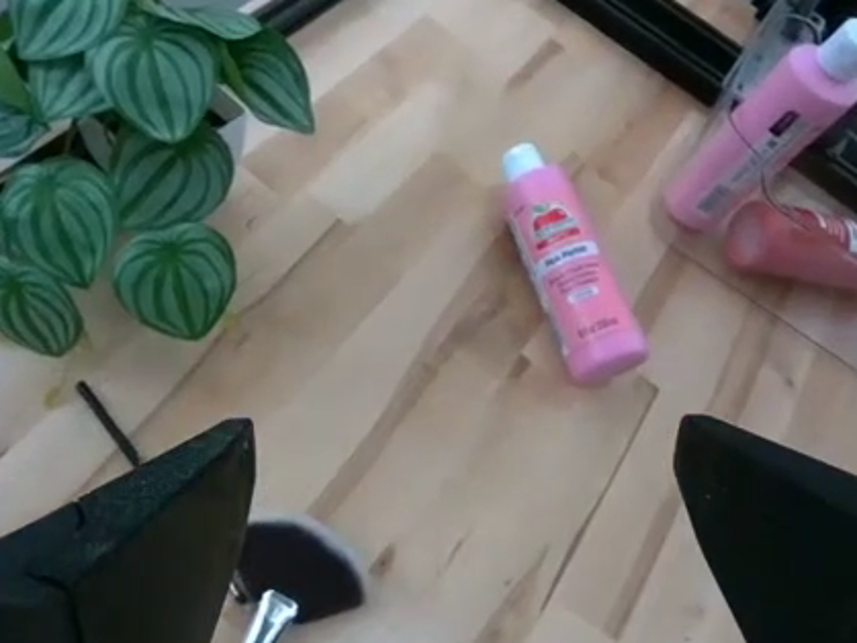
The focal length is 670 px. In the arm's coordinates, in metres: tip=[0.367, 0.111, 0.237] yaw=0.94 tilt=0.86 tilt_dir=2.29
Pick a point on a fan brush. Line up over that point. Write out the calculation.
Fan brush: at (289, 576)
Where the gripper would land: (308, 593)
Gap right in the picture ~ -0.010 m
Gap up in the picture ~ 0.007 m
Picture right, in the arm's axes = (cos(yaw), sin(yaw)) = (cos(0.94), sin(0.94)) = (0.590, 0.808)
Picture up, in the arm's axes = (-sin(yaw), cos(yaw)) = (-0.808, 0.590)
Move = gap right * picture right + gap up * picture up = -0.010 * (0.590, 0.808) + 0.007 * (-0.808, 0.590) = (-0.012, -0.004) m
Goal = tip + move = (0.367, 0.111) + (-0.012, -0.004) = (0.355, 0.107) m
Distance to move = sqrt((-0.012)**2 + (-0.004)**2) = 0.013 m
Already lined up (within 0.02 m)? 0.013 < 0.02, so yes
